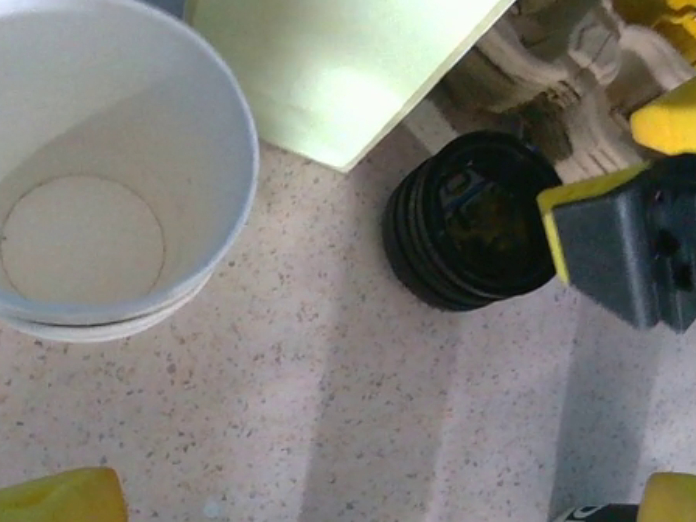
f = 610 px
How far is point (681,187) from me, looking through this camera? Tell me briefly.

The estimated depth of point (681,187) from the camera is 18.2 cm.

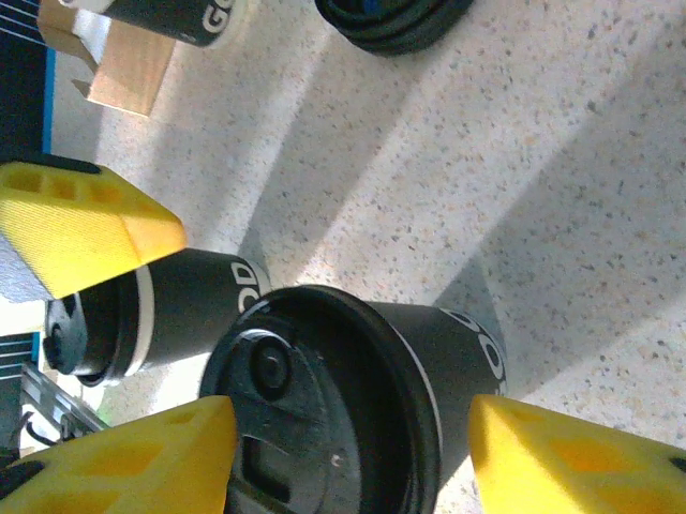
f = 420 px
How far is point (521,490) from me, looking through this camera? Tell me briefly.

The estimated depth of point (521,490) from the camera is 6.7 cm.

